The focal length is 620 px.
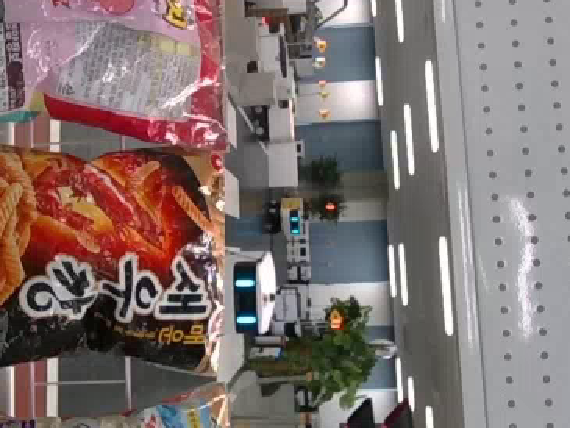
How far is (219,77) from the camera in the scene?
46.3 cm

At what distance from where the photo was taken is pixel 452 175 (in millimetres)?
450

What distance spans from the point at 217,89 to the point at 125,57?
0.263 ft

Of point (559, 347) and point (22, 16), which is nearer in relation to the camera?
point (22, 16)

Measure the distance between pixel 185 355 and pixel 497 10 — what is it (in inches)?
13.31

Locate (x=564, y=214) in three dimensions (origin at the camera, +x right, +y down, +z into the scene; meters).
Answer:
(0.195, 0.000, 0.446)

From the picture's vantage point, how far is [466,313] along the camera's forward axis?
44.7 centimetres

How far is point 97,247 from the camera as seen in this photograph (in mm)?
387

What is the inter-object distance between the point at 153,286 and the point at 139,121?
0.382 ft

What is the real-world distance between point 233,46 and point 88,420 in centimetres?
645.7

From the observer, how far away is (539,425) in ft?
1.454

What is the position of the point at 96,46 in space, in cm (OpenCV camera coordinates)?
(-12.7, -11.3, 39.8)

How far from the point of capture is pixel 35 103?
397 millimetres

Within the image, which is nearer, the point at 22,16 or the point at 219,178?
the point at 22,16

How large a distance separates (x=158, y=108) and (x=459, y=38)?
227 millimetres

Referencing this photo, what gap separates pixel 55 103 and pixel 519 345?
360 mm

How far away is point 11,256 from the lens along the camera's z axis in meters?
0.370

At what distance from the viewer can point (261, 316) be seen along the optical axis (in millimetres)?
4360

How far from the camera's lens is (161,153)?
0.444 m

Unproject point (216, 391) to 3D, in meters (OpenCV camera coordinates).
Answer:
(-0.052, 0.133, 0.470)
